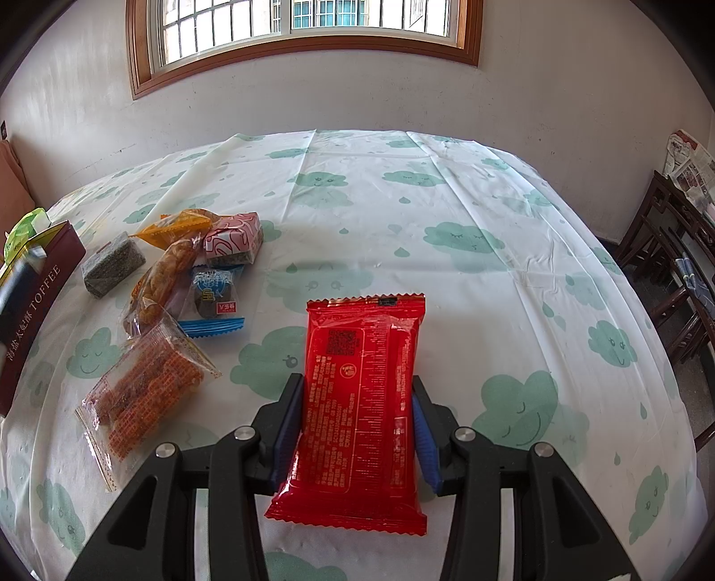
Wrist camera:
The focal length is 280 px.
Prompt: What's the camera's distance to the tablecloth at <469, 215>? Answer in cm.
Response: roughly 23.7 centimetres

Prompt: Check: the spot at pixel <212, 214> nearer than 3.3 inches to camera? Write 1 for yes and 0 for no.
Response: 0

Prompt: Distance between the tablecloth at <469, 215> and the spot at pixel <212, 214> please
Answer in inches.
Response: roughly 8.9 inches

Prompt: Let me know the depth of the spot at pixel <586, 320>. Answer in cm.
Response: roughly 15.7 centimetres

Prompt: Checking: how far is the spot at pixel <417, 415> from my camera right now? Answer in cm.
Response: roughly 9.5 centimetres

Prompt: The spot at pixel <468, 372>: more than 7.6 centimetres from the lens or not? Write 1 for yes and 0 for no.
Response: 1

